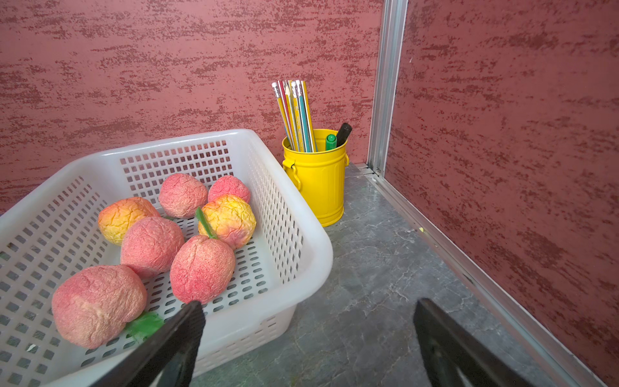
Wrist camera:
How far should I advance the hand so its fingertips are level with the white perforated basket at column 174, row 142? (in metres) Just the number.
0.285
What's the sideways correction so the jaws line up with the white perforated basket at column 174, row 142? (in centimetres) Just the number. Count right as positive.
-21.7
